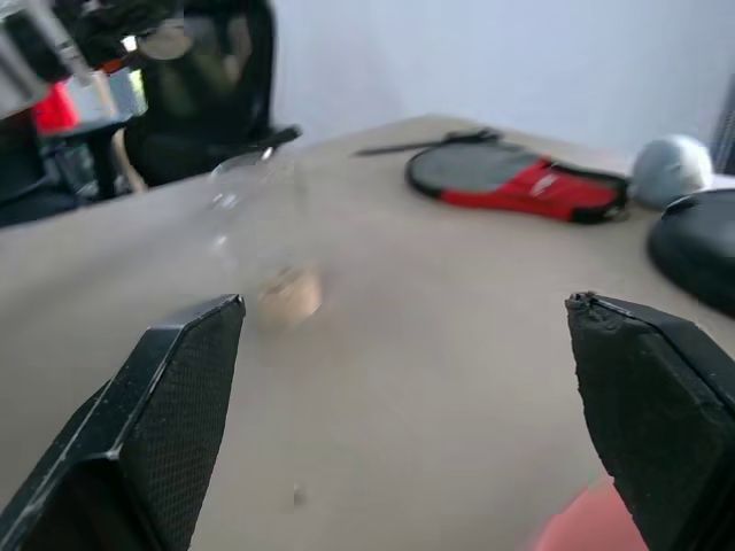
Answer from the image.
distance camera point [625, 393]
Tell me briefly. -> The camera is 7.5 centimeters from point [625, 393].
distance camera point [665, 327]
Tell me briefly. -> The camera is 7.1 centimeters from point [665, 327].
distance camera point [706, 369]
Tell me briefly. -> The camera is 6.3 centimeters from point [706, 369].
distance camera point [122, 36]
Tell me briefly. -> The camera is 33.2 centimeters from point [122, 36].
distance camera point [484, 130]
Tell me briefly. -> The camera is 76.1 centimeters from point [484, 130].
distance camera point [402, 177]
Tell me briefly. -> The camera is 59.4 centimeters from point [402, 177].
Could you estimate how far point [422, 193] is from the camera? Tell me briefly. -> I'd estimate 53.9 centimeters.
